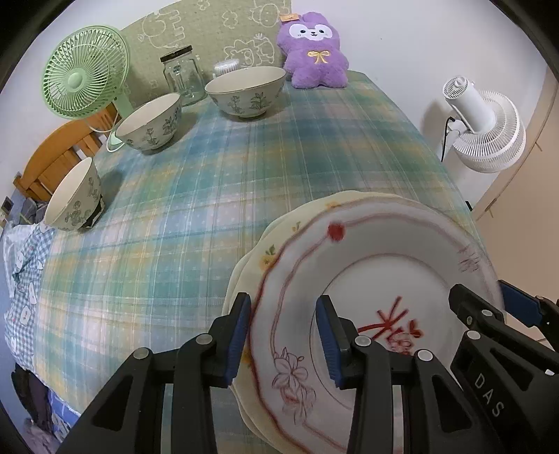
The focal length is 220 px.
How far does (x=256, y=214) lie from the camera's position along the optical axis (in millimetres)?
210

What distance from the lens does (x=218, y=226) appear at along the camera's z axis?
0.209 meters

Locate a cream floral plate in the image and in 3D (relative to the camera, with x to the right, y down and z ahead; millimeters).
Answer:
(275, 244), at (-4, 0, 140)

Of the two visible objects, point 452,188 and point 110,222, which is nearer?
point 452,188

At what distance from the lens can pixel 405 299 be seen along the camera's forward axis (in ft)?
0.420

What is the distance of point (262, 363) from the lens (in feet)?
0.328

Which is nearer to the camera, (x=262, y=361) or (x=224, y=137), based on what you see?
(x=262, y=361)

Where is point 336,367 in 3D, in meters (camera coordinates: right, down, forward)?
(0.020, 0.045, 0.068)

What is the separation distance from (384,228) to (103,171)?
485 millimetres

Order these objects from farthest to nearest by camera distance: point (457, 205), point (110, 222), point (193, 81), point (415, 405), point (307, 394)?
point (193, 81)
point (110, 222)
point (457, 205)
point (307, 394)
point (415, 405)

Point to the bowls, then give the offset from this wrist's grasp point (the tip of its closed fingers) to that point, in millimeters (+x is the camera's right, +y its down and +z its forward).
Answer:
(244, 91), offset (-49, -234, 95)

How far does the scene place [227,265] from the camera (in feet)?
0.617

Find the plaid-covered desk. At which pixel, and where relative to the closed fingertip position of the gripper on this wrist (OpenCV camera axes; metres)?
[209,182], offset (-0.087, -0.109, 0.110)

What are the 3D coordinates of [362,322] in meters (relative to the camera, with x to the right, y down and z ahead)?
(0.052, 0.051, 0.126)

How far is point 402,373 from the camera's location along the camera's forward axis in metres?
0.061

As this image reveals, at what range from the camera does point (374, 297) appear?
0.431ft

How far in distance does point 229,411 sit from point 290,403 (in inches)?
3.10

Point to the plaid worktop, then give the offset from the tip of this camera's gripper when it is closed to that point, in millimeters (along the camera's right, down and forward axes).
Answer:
[244,167], offset (-45, -127, 115)

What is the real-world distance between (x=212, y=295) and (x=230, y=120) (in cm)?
28.4

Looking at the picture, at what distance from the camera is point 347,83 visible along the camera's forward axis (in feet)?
1.126

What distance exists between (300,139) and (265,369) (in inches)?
10.41

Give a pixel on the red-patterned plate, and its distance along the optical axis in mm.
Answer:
(367,279), 136 mm
